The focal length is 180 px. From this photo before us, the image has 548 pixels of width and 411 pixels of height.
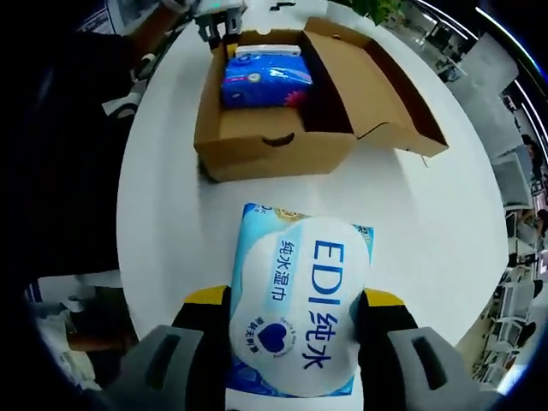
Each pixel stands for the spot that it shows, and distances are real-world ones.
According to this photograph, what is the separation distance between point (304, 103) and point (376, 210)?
20.2 centimetres

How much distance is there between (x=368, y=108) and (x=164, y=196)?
0.975ft

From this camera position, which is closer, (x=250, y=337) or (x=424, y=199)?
(x=250, y=337)

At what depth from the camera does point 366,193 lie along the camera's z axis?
0.246 meters

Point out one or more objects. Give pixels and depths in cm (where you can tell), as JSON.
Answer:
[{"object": "blue pack", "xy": [264, 79], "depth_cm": 20.8}, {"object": "white worktop", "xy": [445, 223]}, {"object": "shoe box", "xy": [274, 145], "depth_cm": 16.2}]

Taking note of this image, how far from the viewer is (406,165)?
10.63 inches

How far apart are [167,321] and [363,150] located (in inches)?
15.53

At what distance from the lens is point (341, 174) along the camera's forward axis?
0.248 meters

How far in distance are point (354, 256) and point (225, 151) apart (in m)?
0.140

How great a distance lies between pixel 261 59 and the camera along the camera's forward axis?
218 mm

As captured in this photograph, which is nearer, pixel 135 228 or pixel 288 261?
pixel 288 261

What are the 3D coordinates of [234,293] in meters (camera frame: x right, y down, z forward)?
(-0.027, 0.043, 0.083)

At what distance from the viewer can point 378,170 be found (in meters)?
0.258

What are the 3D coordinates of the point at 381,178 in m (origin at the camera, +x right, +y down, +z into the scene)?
(0.150, -0.050, 0.256)

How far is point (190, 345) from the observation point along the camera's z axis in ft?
0.156

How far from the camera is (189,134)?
0.790 ft

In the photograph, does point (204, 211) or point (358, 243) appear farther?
point (204, 211)

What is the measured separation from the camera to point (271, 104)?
0.256 m
